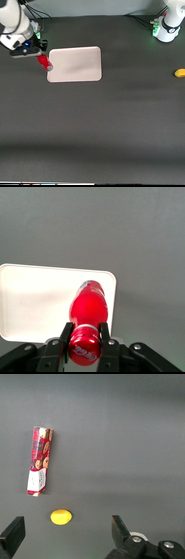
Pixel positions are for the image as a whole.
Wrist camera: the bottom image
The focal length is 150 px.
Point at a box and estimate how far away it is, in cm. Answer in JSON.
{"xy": [40, 461], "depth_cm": 49.2}
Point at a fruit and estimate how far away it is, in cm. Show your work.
Position in the image: (61, 517)
Endpoints: (50, 517), (72, 517)
Apparent size = 72 - 50 = 22 px
Physical size ≈ 8.3 cm
Distance = focal length · physical size / apparent size = 150 · 8.3 / 22 = 56.6 cm
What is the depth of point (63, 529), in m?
0.617
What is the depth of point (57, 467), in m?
0.567
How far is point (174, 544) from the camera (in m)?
0.092
